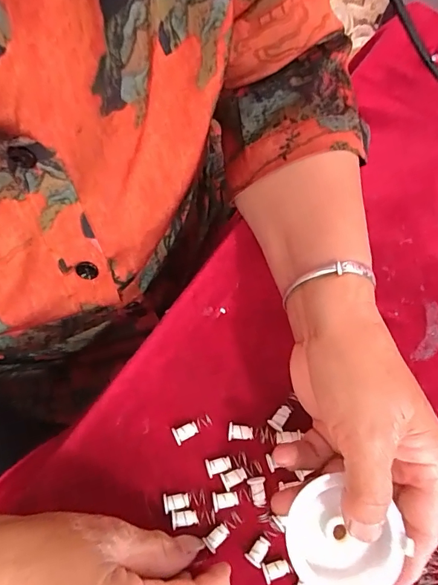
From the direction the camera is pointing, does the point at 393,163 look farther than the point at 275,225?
Yes

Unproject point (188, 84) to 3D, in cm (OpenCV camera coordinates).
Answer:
(-1.6, -11.1, 23.6)

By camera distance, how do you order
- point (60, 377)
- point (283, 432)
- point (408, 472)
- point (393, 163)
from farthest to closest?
1. point (60, 377)
2. point (393, 163)
3. point (283, 432)
4. point (408, 472)

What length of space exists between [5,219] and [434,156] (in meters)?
0.308

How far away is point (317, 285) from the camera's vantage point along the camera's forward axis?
22.6 cm

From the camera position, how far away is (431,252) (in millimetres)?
316

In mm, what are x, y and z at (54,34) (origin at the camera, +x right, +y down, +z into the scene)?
(-72, -112, 192)

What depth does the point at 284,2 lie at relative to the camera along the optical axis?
24.9cm

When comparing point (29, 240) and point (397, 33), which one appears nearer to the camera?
point (29, 240)

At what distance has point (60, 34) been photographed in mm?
194

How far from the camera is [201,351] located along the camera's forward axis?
0.950ft

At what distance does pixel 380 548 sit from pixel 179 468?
12.5 centimetres

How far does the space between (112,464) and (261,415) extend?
0.103m

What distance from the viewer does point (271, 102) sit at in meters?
0.270

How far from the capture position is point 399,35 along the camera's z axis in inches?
14.46

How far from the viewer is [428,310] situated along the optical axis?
0.306 m

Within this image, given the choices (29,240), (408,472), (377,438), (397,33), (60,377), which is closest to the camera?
(377,438)

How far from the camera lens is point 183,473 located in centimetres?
26.6

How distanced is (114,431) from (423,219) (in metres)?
0.270

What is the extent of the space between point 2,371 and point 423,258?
370mm

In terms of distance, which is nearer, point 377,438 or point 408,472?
point 377,438

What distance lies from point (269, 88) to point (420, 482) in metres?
0.239

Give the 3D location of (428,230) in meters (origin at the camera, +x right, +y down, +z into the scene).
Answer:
(0.157, -0.045, 0.320)
